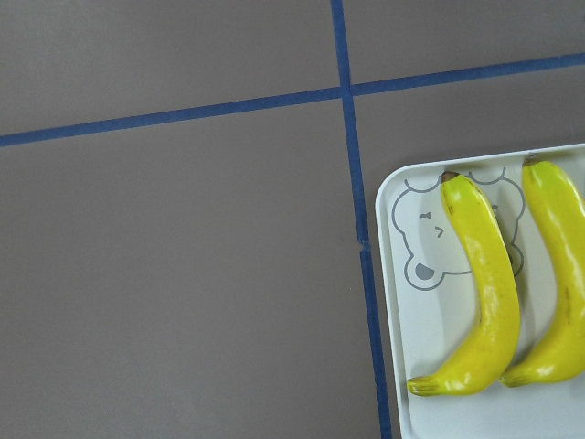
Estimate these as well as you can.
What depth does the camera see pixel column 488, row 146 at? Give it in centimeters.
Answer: 36.8
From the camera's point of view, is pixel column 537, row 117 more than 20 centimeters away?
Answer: yep
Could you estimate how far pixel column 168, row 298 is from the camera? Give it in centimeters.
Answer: 39.1
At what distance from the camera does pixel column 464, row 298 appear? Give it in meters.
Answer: 0.377
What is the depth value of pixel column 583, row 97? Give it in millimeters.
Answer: 360
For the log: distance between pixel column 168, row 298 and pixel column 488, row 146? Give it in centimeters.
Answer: 31.5
